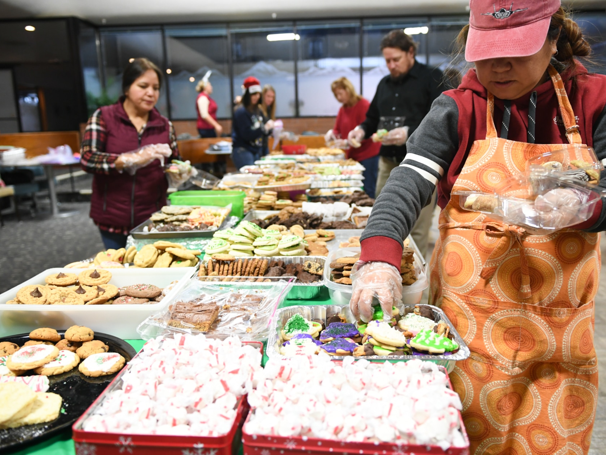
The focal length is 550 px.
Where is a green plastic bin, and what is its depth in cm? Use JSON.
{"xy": [210, 199], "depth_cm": 177.0}
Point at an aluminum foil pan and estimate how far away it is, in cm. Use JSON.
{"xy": [347, 314], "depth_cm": 90.1}
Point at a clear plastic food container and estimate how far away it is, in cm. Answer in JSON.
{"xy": [568, 163], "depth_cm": 79.1}
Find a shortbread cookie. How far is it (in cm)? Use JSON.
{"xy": [0, 402], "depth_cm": 69.1}
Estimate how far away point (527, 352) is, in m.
0.85
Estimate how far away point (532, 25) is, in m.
0.78
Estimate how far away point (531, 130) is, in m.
0.87
